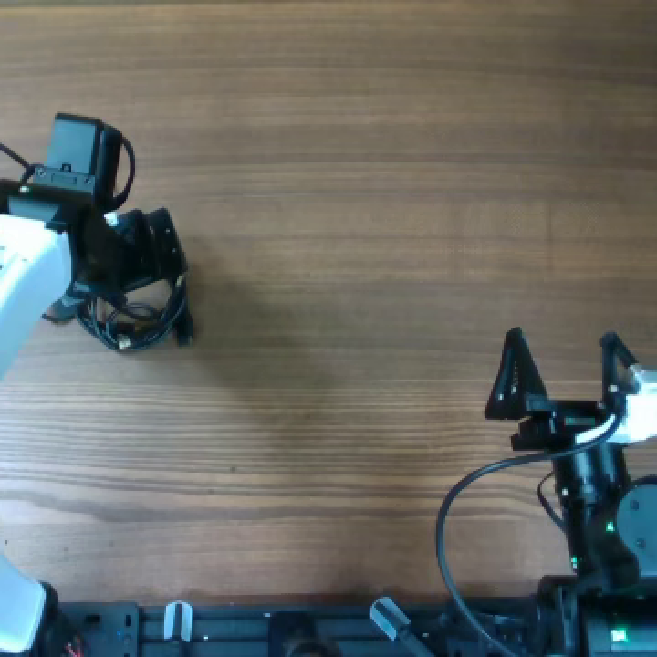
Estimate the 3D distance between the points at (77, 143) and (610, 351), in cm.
50.2
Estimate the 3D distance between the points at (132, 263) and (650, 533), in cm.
48.1
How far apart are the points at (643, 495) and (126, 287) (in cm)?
46.3
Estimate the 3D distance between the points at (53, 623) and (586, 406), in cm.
47.7
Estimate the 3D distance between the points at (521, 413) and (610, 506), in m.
0.11
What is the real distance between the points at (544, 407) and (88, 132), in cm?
43.1
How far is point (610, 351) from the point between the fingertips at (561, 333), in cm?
5.2
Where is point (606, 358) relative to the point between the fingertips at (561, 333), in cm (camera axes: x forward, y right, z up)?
1.2, 4.6, -2.3
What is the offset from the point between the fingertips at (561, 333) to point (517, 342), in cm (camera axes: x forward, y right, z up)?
-2.8, -4.8, -0.8
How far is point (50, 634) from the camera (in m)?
0.69
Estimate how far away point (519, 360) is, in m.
0.71
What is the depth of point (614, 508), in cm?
59.7
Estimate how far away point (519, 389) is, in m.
0.69
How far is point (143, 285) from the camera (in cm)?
78.2
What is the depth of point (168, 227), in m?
0.80
